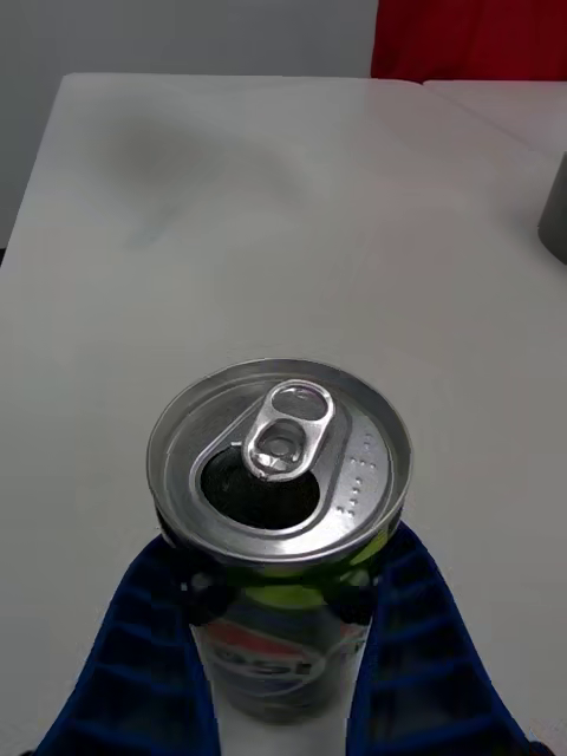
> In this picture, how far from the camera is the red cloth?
108.6 cm
